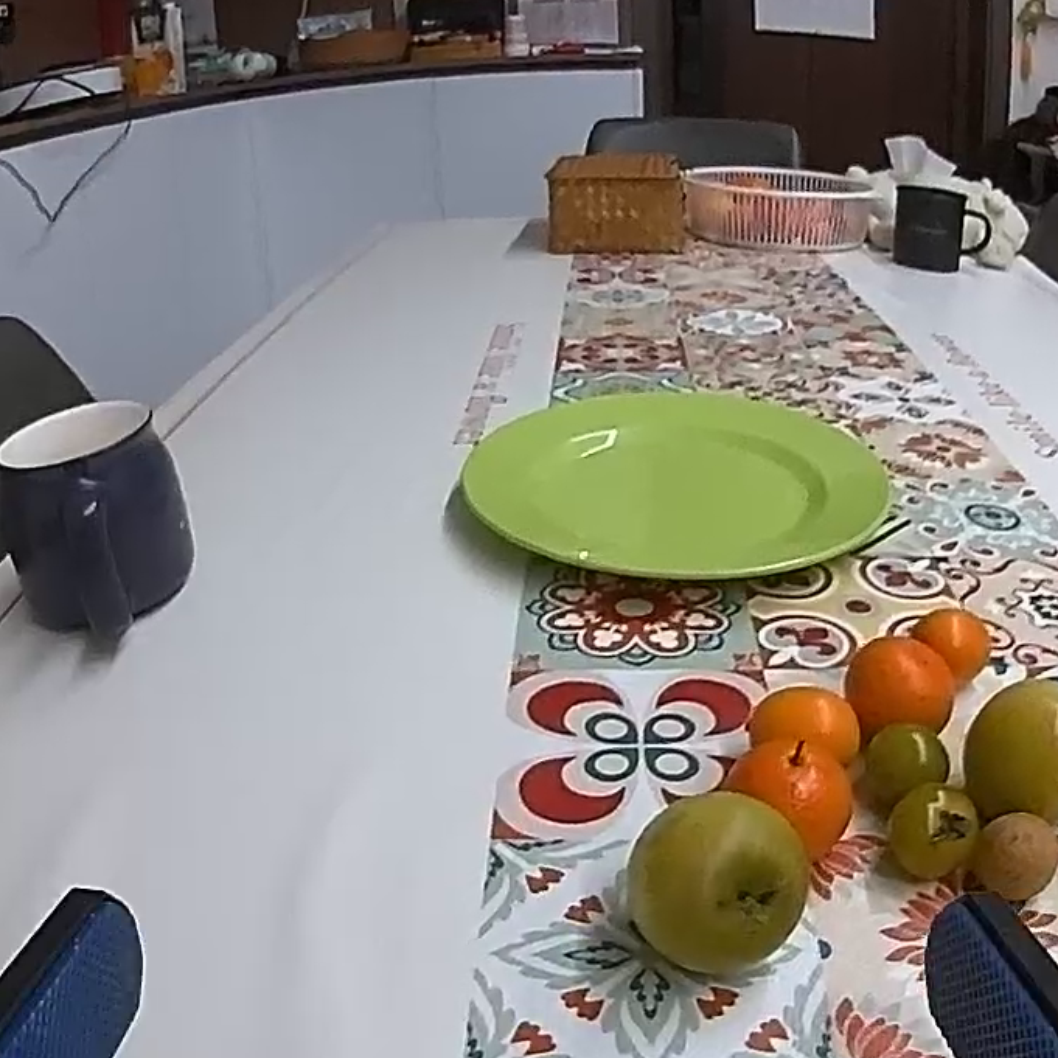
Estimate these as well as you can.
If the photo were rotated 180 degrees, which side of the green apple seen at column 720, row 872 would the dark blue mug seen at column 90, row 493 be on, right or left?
Right
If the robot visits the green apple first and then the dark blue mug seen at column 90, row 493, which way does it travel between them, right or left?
Left
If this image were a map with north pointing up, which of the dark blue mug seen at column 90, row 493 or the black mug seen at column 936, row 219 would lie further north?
The black mug
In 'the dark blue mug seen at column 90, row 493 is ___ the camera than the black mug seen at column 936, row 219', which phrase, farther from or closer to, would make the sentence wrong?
Farther from
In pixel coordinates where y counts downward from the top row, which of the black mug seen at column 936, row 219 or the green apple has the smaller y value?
The black mug
